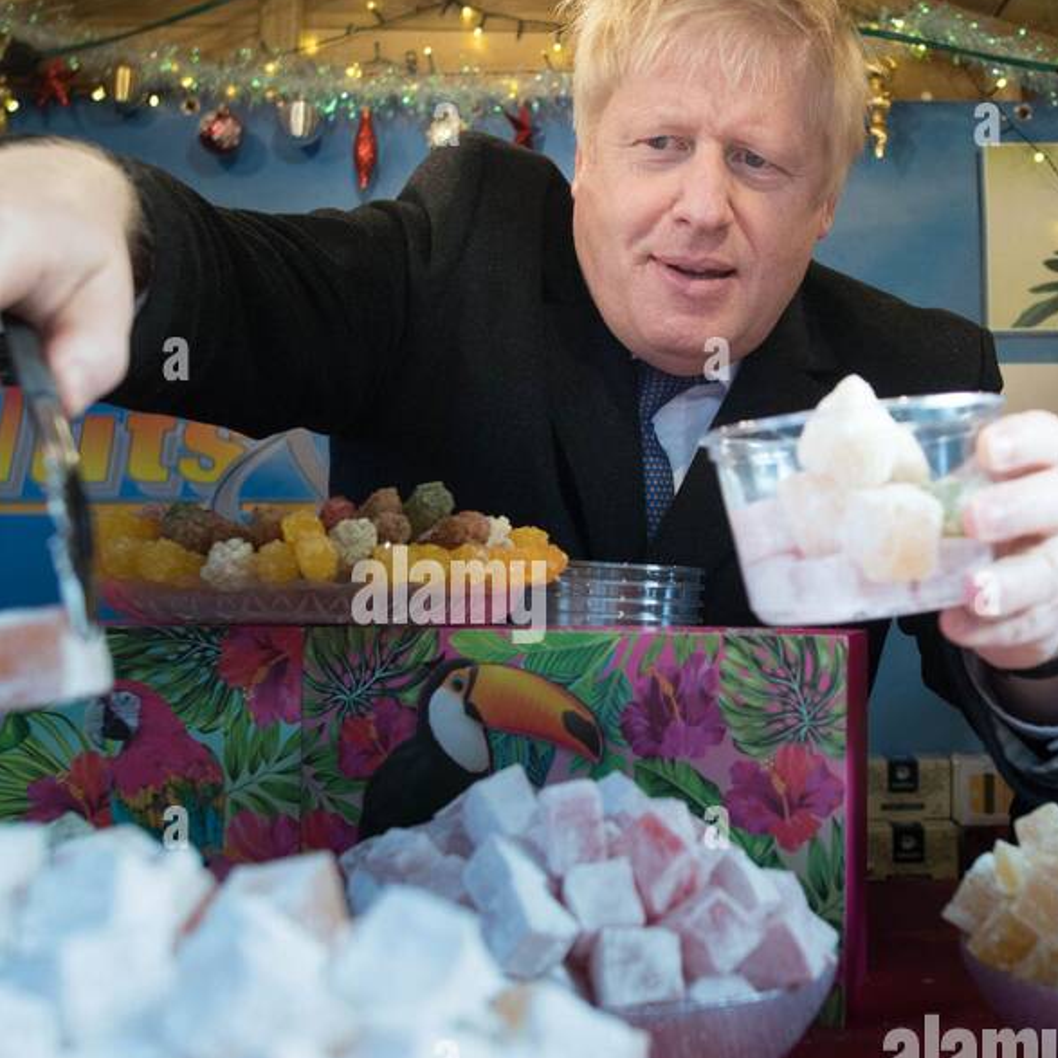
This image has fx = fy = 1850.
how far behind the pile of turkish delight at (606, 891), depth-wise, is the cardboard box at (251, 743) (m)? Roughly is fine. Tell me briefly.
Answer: Around 0.15 m deeper.
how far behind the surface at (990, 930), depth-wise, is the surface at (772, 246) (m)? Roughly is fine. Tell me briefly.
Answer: Around 0.50 m deeper.
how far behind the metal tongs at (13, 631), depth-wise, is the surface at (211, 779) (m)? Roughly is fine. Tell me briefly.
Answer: Around 0.30 m deeper.
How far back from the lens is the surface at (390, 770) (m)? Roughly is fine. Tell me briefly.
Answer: Its depth is about 0.95 m.
